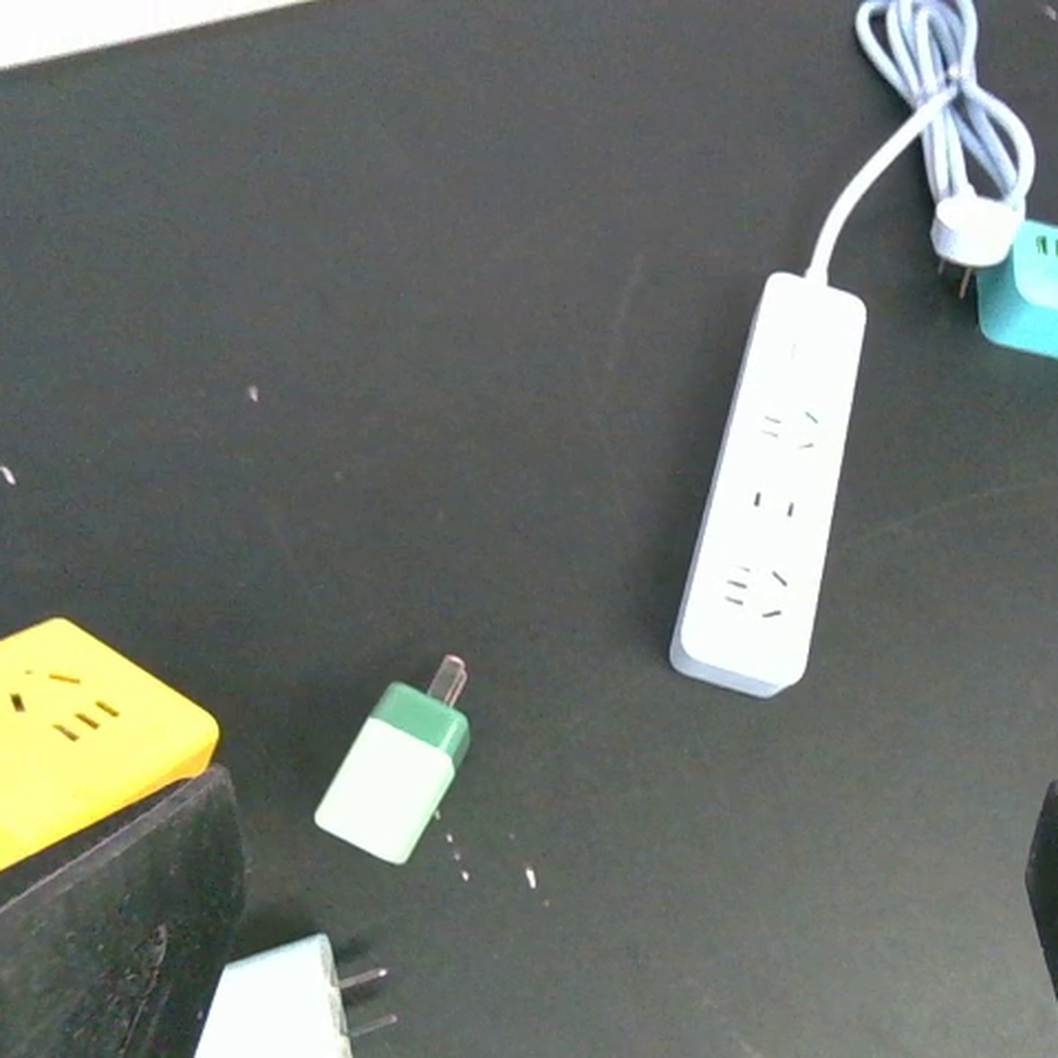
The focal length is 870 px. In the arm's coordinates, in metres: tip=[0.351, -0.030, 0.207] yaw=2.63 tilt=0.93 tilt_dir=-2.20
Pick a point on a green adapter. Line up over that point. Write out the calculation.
Green adapter: at (393, 768)
Spot straight below the gripper: (543, 929)
Gap right in the image ≈ -0.047 m
Gap up in the image ≈ 0.038 m
Image right, in the arm's axes = (cos(yaw), sin(yaw)) = (cos(2.63), sin(2.63)) = (-0.872, 0.490)
Image up, in the arm's axes = (-sin(yaw), cos(yaw)) = (-0.490, -0.872)
Move = gap right × image right + gap up × image up = -0.047 × (-0.872, 0.490) + 0.038 × (-0.490, -0.872) = (0.022, -0.056) m
Goal = tip + move = (0.351, -0.030) + (0.022, -0.056) = (0.373, -0.086) m
Length of the move = √(0.022² + (-0.056)²) = 0.060 m
Lined up to begin with (within 0.02 m)? 0.060 ≥ 0.02, so no
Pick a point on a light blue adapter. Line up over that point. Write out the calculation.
Light blue adapter: at (283, 1017)
Spot straight below the gripper: (543, 929)
Gap right in the image ≈ -0.069 m
Gap up in the image ≈ -0.025 m
Image right, in the arm's axes = (cos(yaw), sin(yaw)) = (cos(2.63), sin(2.63)) = (-0.872, 0.490)
Image up, in the arm's axes = (-sin(yaw), cos(yaw)) = (-0.490, -0.872)
Move = gap right × image right + gap up × image up = -0.069 × (-0.872, 0.490) + (-0.025) × (-0.490, -0.872) = (0.072, -0.012) m
Goal = tip + move = (0.351, -0.030) + (0.072, -0.012) = (0.423, -0.042) m
Length of the move = √(0.072² + (-0.012)²) = 0.073 m
Lined up to begin with (within 0.02 m)? 0.073 ≥ 0.02, so no
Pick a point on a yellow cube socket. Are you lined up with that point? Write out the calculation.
Yellow cube socket: at (49, 739)
Spot straight below the gripper: (543, 929)
Gap right in the image ≈ -0.125 m
Gap up in the image ≈ 0.035 m
Image right, in the arm's axes = (cos(yaw), sin(yaw)) = (cos(2.63), sin(2.63)) = (-0.872, 0.490)
Image up, in the arm's axes = (-sin(yaw), cos(yaw)) = (-0.490, -0.872)
Move = gap right × image right + gap up × image up = -0.125 × (-0.872, 0.490) + 0.035 × (-0.490, -0.872) = (0.092, -0.092) m
Goal = tip + move = (0.351, -0.030) + (0.092, -0.092) = (0.443, -0.122) m
Length of the move = √(0.092² + (-0.092)²) = 0.130 m
Lined up (within 0.02 m)? 0.130 ≥ 0.02, so no
